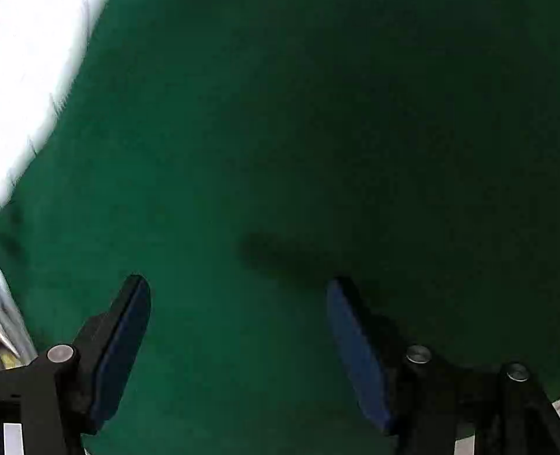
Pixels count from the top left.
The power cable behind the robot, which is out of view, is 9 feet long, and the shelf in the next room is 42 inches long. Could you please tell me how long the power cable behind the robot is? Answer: 9 feet
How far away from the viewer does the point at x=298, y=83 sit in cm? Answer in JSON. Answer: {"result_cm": 12.0}
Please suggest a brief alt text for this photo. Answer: Gripper fingers over dark green material
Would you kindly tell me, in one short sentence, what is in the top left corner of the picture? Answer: It is a bright white area with a curved edge, though what it belongs to is unclear.
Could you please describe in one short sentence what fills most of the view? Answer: A smooth, dark green expanse that looks like fabric fills most of the view.
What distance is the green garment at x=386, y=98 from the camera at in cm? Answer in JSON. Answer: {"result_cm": 11.1}
